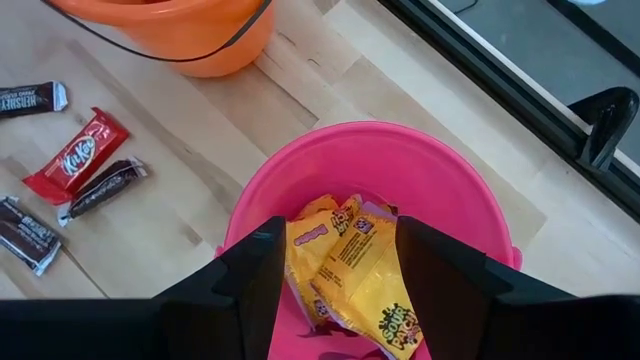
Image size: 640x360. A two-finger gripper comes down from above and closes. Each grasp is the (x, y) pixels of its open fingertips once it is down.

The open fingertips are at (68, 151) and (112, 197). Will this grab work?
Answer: No

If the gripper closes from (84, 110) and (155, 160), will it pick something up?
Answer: No

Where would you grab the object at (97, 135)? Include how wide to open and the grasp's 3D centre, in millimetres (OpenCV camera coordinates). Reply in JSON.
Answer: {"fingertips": [[58, 139], [123, 209]], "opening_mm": 87, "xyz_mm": [-196, -3, 277]}

